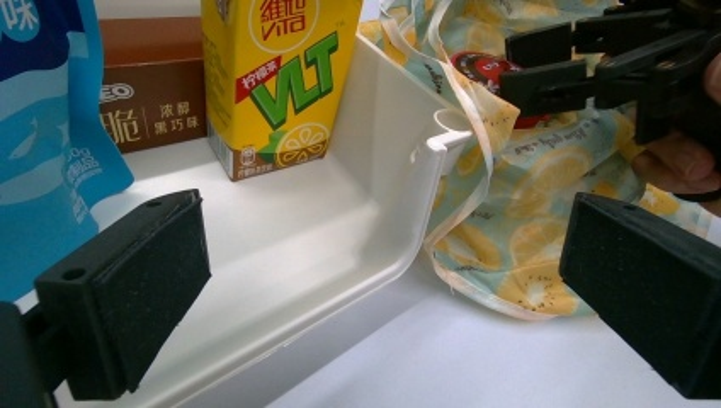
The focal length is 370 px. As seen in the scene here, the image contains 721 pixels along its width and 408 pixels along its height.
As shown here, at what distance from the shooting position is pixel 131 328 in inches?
2.37

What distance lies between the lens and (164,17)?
21.5 cm

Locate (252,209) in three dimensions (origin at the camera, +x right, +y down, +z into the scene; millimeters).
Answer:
(-59, 3, 202)

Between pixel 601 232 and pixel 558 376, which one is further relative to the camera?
pixel 558 376

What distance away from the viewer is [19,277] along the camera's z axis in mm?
139

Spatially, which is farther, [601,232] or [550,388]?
[550,388]

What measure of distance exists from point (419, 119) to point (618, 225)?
11.5 centimetres

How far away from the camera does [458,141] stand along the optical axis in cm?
15.1

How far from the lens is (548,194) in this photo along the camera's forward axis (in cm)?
19.5

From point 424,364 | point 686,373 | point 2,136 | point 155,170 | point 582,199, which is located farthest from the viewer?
point 155,170

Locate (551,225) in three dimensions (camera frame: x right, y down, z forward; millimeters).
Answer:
(112, 12, 215)

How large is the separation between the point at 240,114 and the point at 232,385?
0.120 meters

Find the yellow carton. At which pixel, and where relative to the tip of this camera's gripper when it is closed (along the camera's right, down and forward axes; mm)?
[278,77], offset (-49, -69, 64)

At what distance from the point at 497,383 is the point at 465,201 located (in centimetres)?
8.6

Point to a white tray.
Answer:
[374, 221]

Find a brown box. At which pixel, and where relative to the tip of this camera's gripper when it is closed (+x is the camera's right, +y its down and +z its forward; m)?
(153, 106), offset (-0.119, -0.059, 0.081)

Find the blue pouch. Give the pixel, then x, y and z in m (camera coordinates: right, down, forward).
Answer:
[41, 145], at (-0.106, -0.020, 0.122)

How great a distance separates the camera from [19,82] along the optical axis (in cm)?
10.9

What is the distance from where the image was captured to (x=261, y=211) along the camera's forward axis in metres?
0.202

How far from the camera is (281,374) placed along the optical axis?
15.0 centimetres

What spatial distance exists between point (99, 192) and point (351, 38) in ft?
0.476
